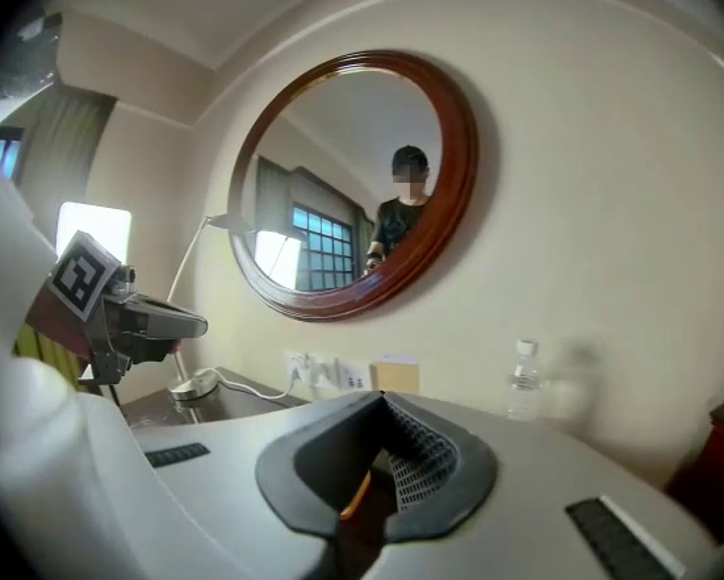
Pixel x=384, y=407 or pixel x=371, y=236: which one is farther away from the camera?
It's pixel x=371, y=236.

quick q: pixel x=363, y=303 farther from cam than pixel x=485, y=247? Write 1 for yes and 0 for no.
1

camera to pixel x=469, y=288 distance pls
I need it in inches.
Around 12.9 inches.

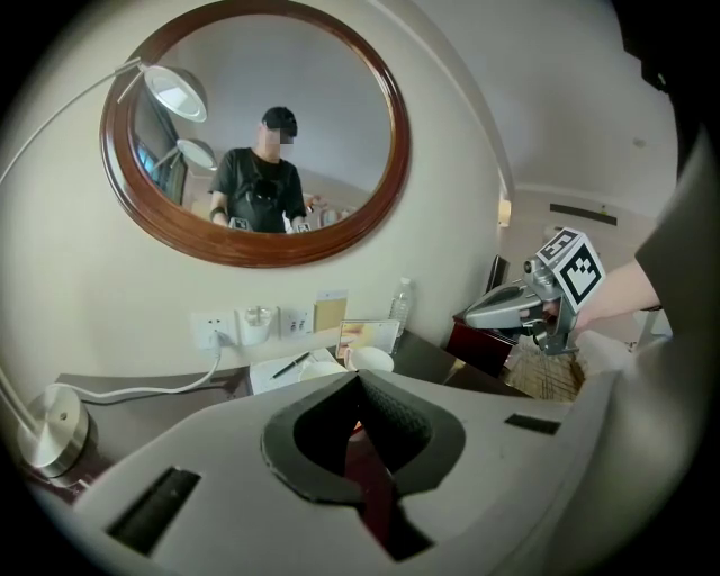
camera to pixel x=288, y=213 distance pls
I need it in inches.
Around 12.7 inches.

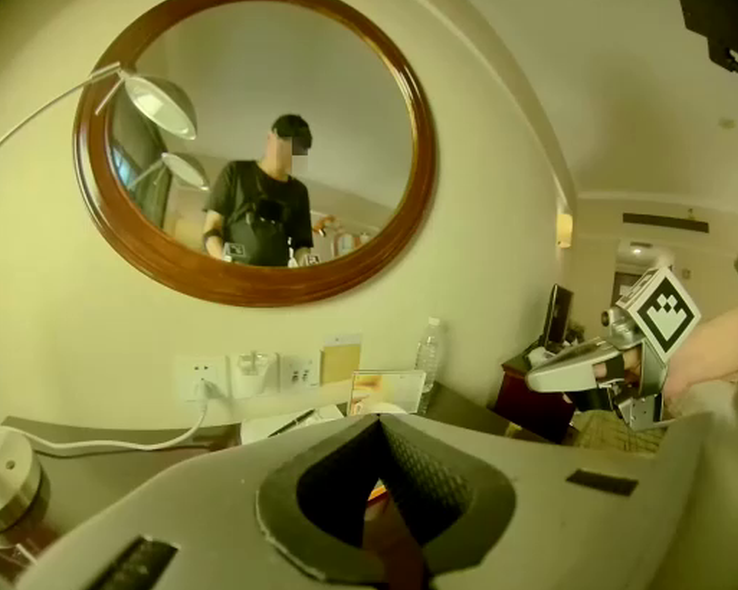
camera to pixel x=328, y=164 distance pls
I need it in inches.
Around 15.6 inches.

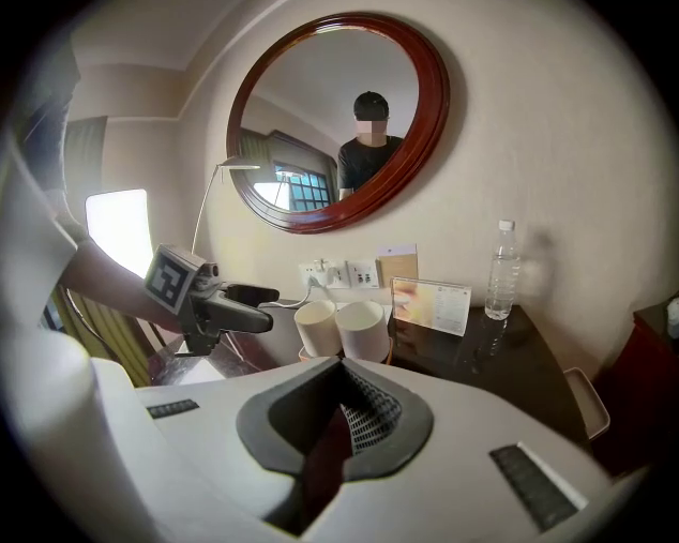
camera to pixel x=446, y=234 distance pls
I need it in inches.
Around 13.1 inches.

